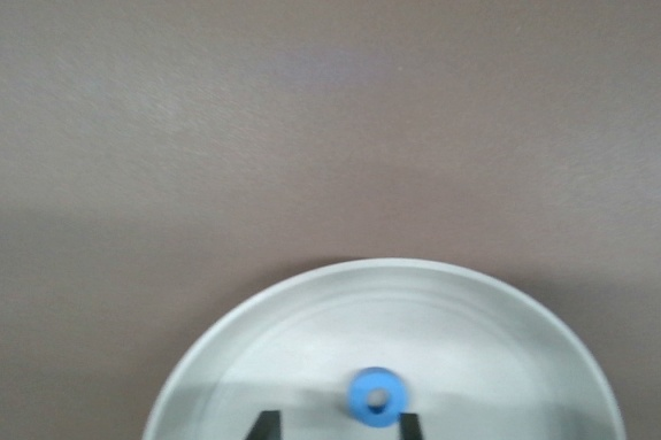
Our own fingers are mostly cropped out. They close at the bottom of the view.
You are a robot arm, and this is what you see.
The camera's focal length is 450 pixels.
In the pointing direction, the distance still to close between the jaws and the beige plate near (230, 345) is 0.015 m.
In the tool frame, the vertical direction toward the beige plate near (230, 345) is up.
